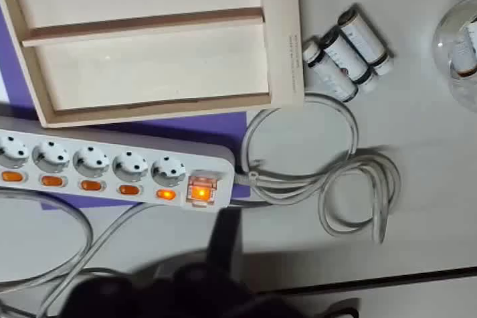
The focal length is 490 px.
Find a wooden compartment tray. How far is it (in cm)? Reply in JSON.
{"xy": [281, 16], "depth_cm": 49.7}
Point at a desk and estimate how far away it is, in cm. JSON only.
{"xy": [455, 177], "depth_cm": 65.1}
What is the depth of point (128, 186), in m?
0.566
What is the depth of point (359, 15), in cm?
51.6
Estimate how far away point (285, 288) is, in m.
0.712
